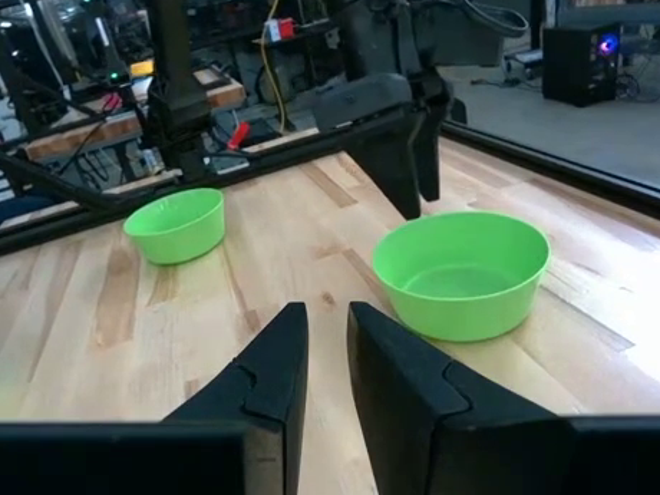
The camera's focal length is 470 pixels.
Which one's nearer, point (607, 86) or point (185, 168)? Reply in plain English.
Point (185, 168) is closest.
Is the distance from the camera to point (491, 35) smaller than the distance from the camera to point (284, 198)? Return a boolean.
True
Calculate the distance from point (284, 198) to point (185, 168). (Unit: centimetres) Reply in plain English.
Approximately 18 centimeters.
